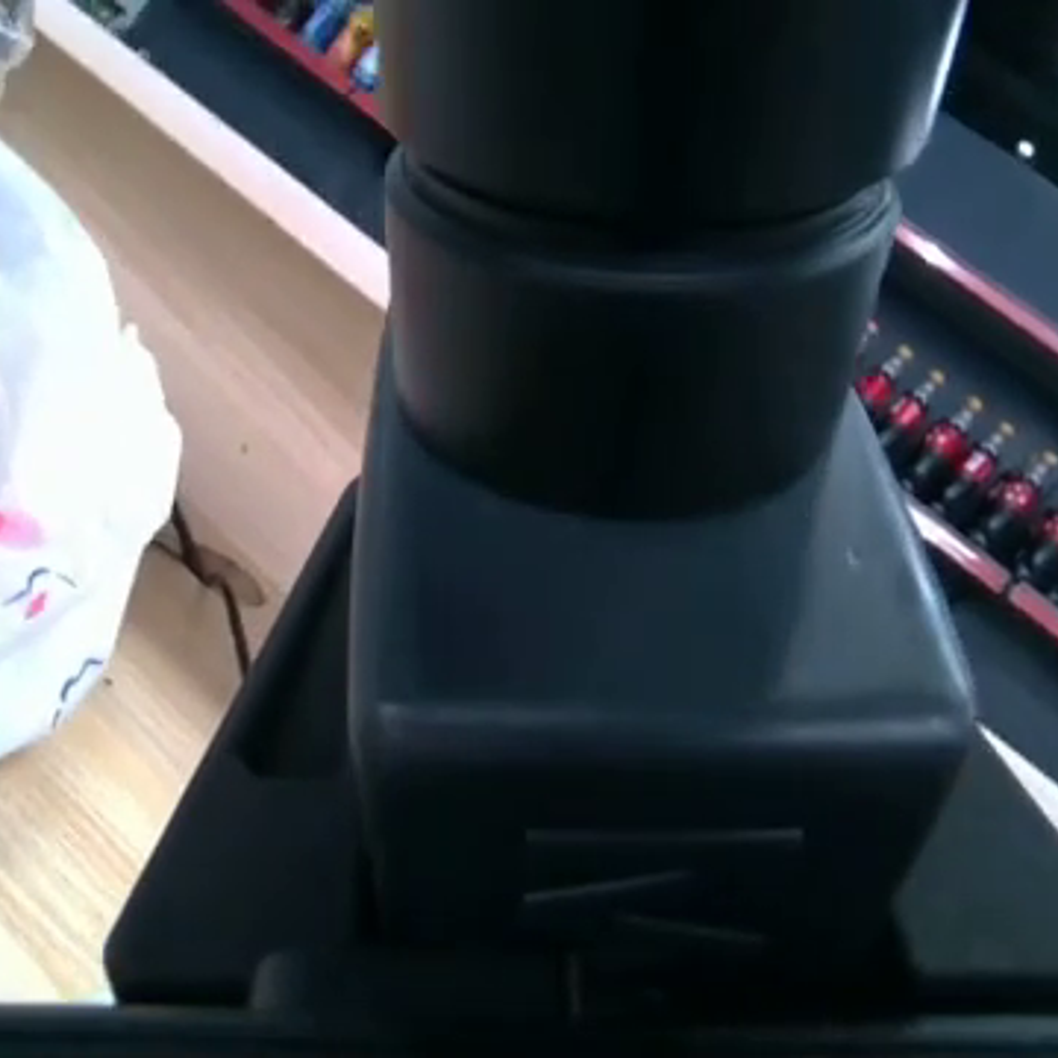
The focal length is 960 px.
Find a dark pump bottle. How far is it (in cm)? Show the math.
Pixel: (1003, 524)
Edges: (988, 550), (1047, 451)
Apparent size = √((1047 - 988)² + (550 - 451)²) = 115 px
Physical size ≈ 21.1 cm
Distance from the camera = focal length × physical size / apparent size = 960 × 21.1 / 115 = 176.1 cm
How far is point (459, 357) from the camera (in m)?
0.062
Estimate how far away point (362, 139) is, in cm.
198.4
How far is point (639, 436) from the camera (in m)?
0.060
